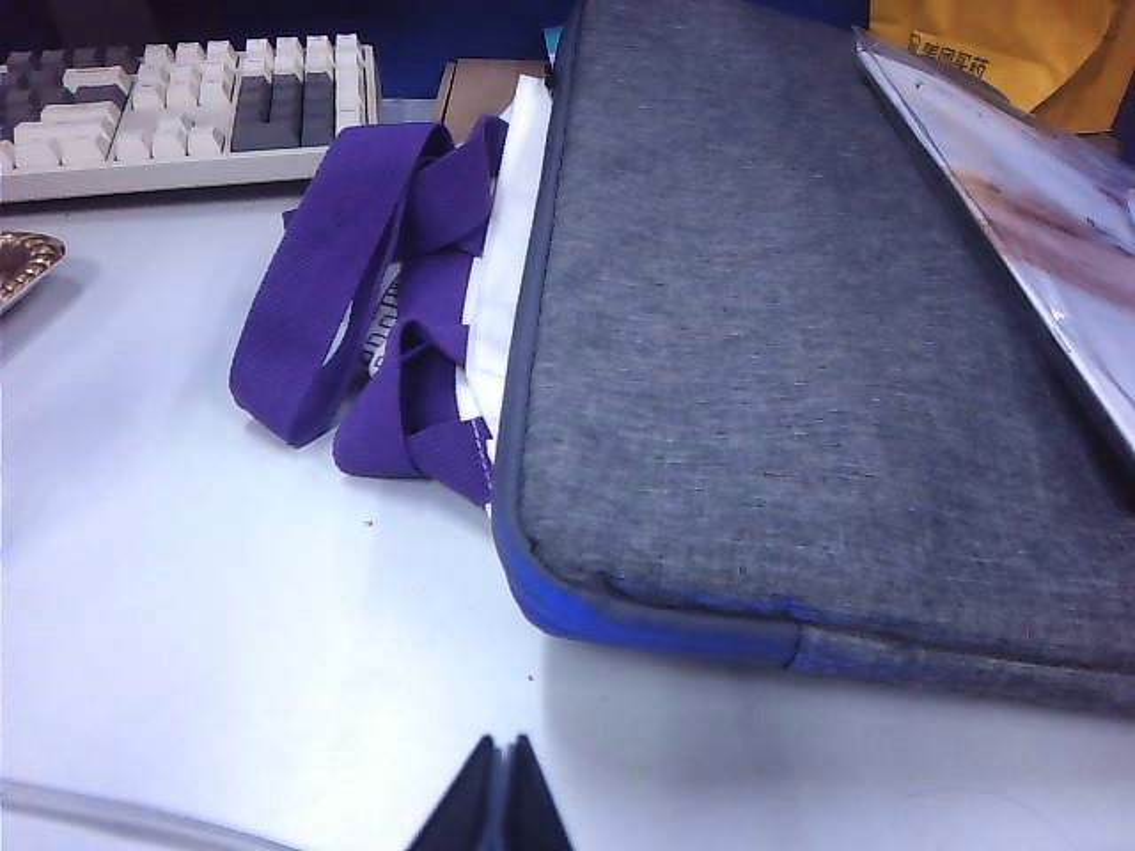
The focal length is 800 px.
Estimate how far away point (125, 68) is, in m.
0.519
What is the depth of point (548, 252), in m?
0.288
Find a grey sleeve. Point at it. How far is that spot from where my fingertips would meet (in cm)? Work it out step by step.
Where the fingertips would meet: at (502, 736), depth ≈ 9.6 cm
Grey sleeve: at (798, 355), depth ≈ 25.6 cm
Forward = object depth − fingertip depth = 25.6 − 9.6 = 16.0 cm
Right of the fingertips ≈ 7.9 cm
Down from the fingertips ≈ -5.9 cm
Straight-line distance = √(forward² + right² + down²) = √(16.0² + 7.9² + (-5.9)²) = 18.8 cm
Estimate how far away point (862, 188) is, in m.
0.328
